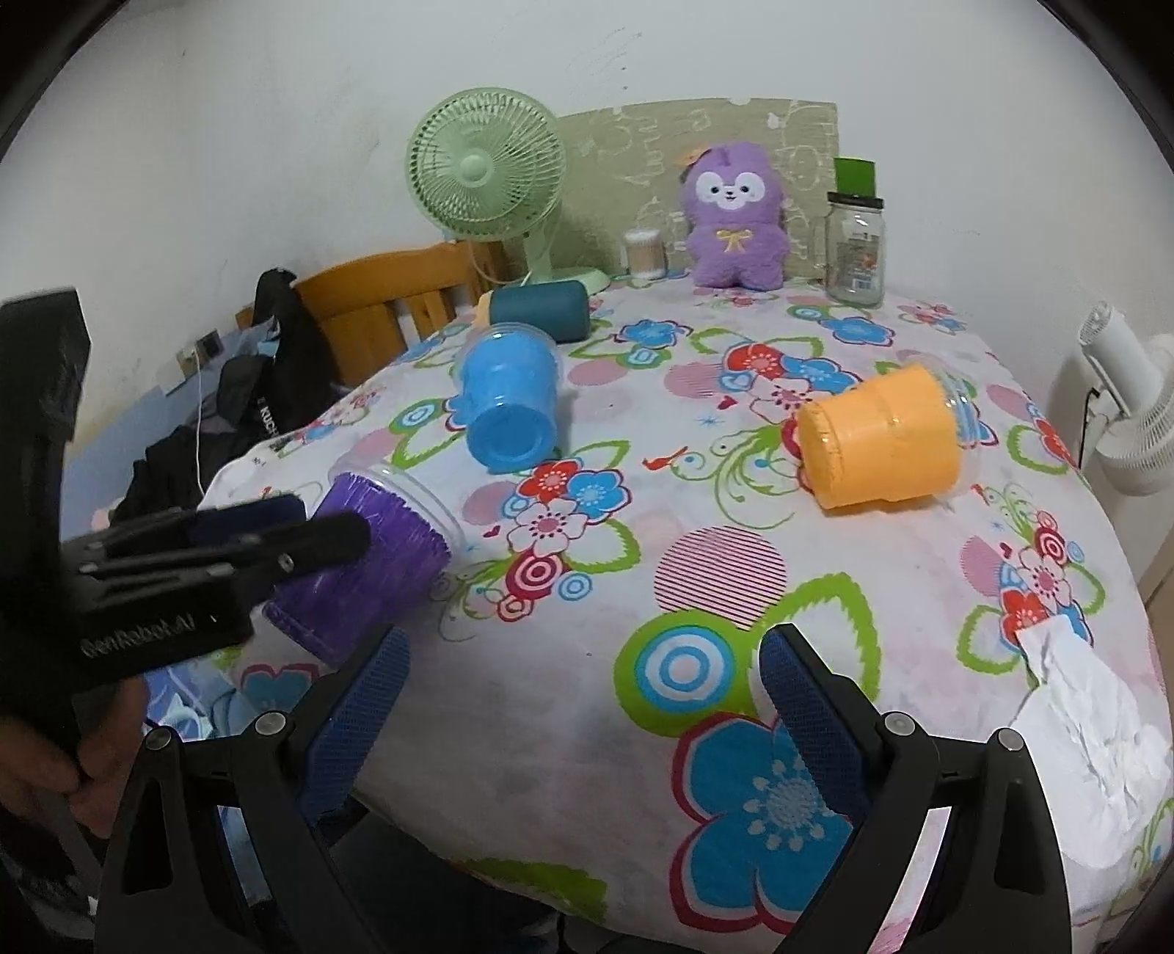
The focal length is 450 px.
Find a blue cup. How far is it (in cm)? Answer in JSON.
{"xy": [507, 372], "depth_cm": 25.7}
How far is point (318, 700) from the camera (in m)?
0.073
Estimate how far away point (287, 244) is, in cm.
81.0
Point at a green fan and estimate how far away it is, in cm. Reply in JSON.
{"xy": [486, 157], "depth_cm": 40.7}
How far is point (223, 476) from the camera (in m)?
0.521
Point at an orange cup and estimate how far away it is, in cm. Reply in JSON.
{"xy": [882, 439], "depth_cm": 16.8}
